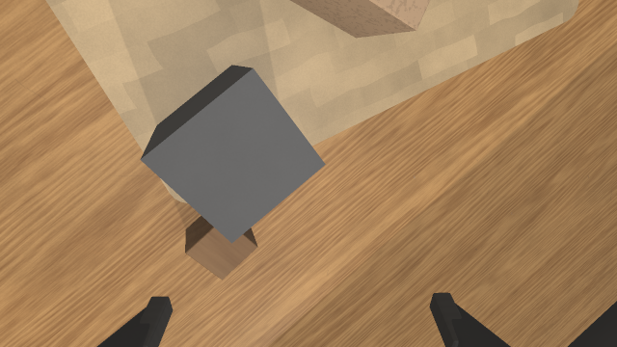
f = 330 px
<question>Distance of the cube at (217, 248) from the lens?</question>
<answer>About 7.4 inches from the camera.</answer>
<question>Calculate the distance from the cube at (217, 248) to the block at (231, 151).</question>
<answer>approx 3.1 inches</answer>
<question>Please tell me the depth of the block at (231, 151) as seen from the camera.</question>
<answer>Somewhere near 5.1 inches.</answer>
